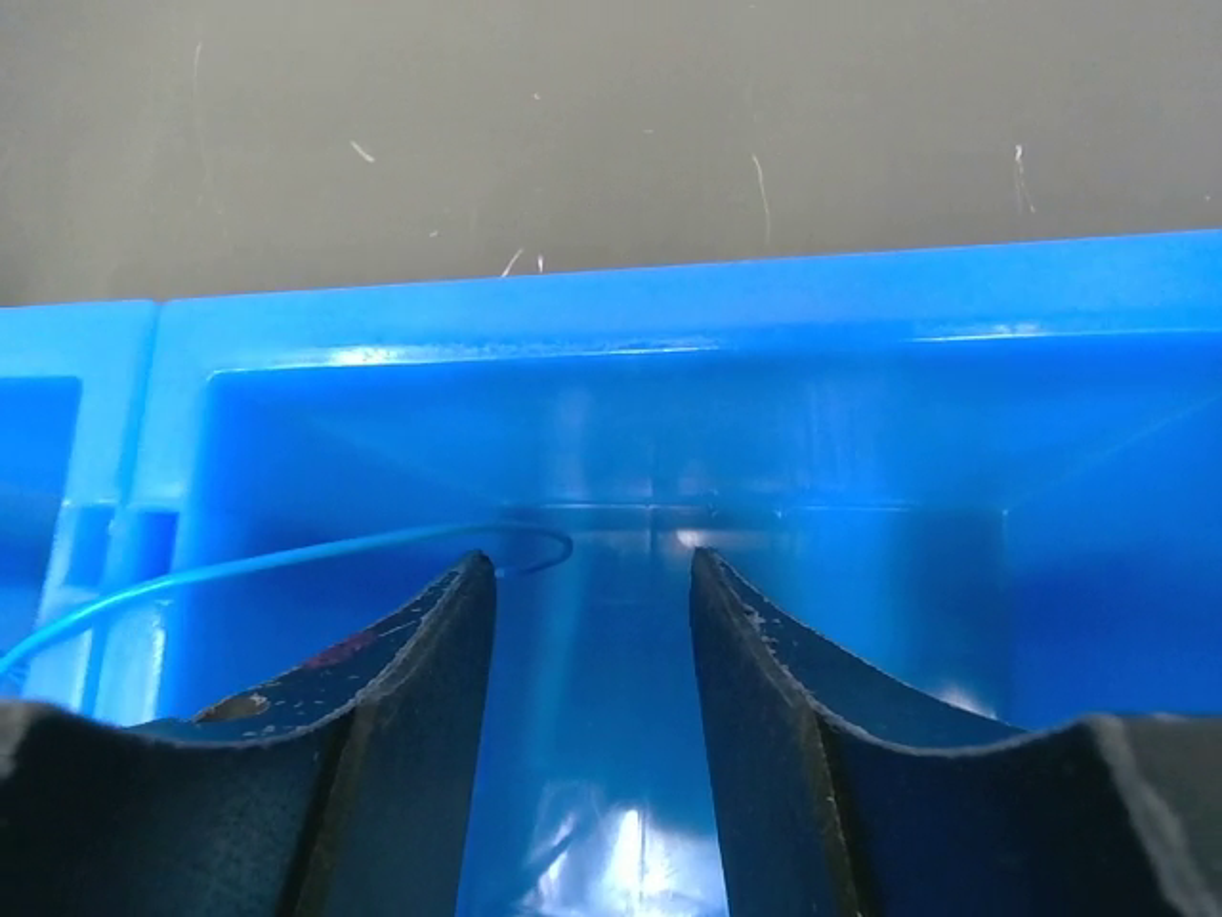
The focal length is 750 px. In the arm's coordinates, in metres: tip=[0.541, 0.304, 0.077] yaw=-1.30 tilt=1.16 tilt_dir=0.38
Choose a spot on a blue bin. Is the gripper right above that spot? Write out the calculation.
Blue bin: at (951, 449)
Where the gripper would land: (636, 590)
Error right in the picture ≈ 0.067 m
Error up in the picture ≈ 0.016 m
Picture right, in the arm's axes = (cos(yaw), sin(yaw)) = (cos(-1.30), sin(-1.30)) = (0.267, -0.964)
Picture up, in the arm's axes = (-sin(yaw), cos(yaw)) = (0.964, 0.267)
Move = error right × picture right + error up × picture up = 0.067 × (0.267, -0.964) + 0.016 × (0.964, 0.267) = (0.033, -0.060) m
Goal = tip + move = (0.541, 0.304) + (0.033, -0.060) = (0.574, 0.244) m
Distance to move = √(0.033² + (-0.060)²) = 0.068 m
Lined up (within 0.02 m)? 0.068 ≥ 0.02, so no
